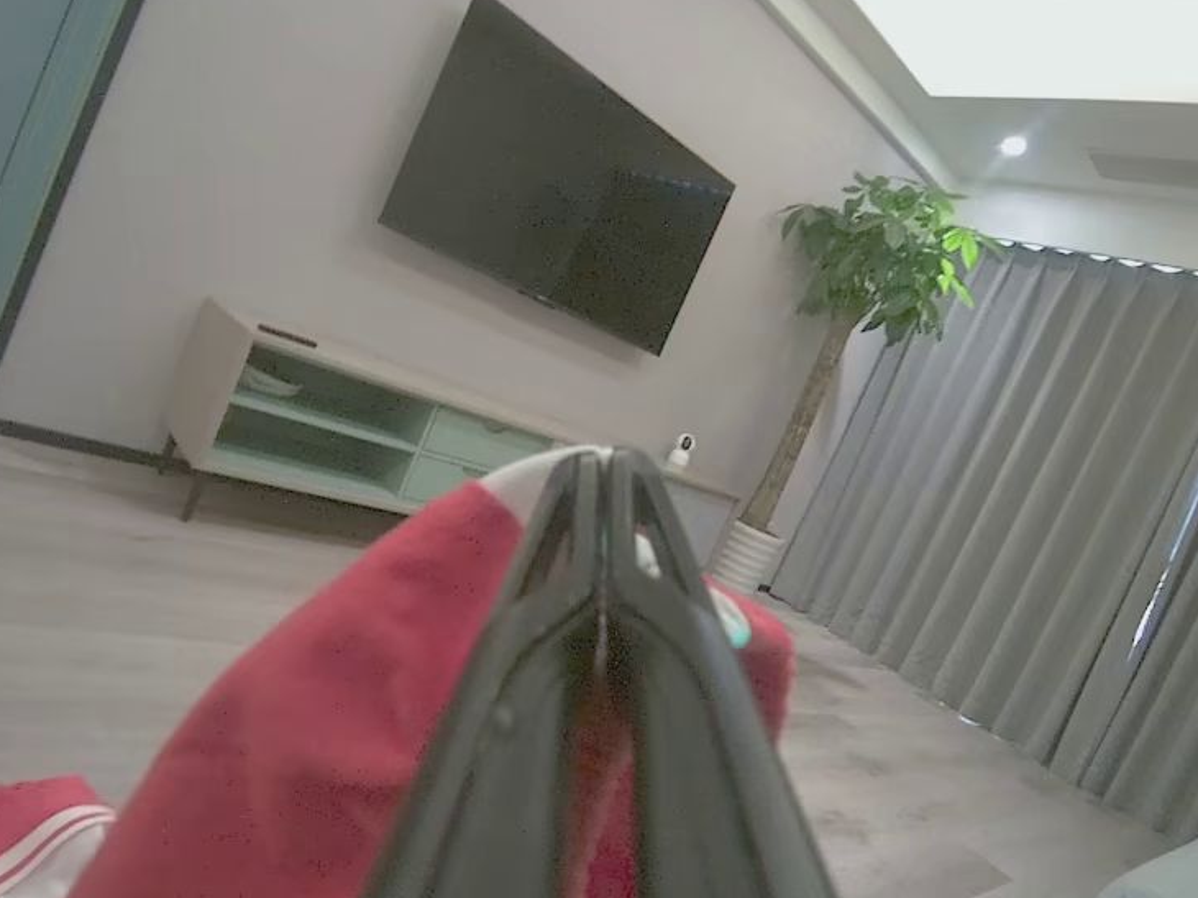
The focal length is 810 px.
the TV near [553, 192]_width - 0.71 m
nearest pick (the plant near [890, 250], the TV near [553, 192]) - the TV
